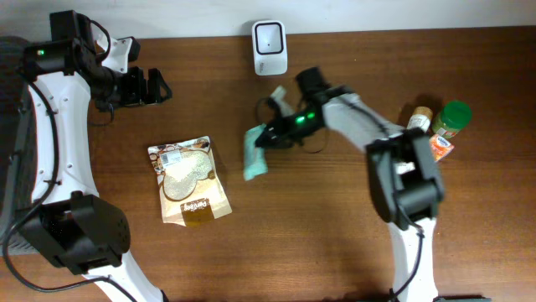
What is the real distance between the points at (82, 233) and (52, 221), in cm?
4.6
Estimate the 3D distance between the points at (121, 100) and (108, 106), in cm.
3.6
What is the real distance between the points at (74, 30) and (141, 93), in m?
0.14
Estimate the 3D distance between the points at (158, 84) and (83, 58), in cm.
17.2
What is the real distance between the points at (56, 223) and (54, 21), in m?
0.31
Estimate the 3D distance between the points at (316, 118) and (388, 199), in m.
0.26
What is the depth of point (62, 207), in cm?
47.1
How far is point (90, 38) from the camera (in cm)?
62.2
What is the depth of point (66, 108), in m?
0.49
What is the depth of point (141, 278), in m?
0.63
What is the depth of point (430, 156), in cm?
55.5
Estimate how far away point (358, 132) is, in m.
0.62
